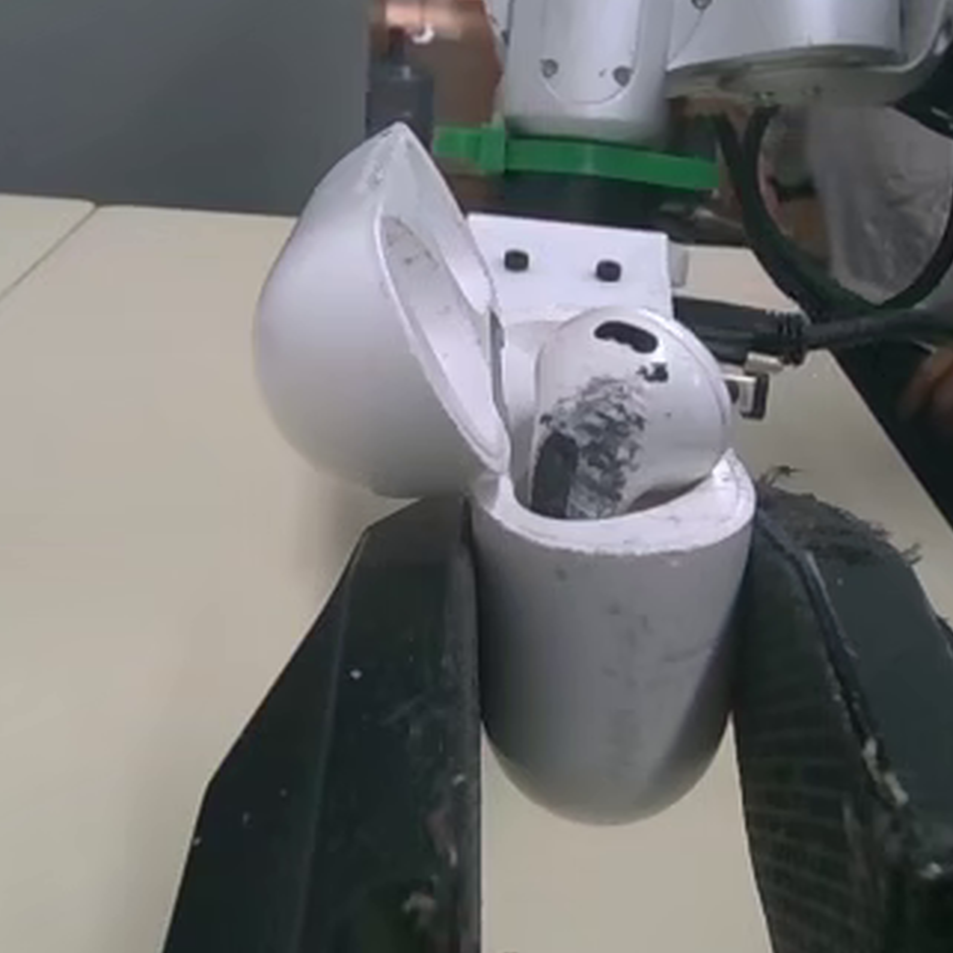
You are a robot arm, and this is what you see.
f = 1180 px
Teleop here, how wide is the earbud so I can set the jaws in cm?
1.3 centimeters
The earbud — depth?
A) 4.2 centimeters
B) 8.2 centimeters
B) 8.2 centimeters
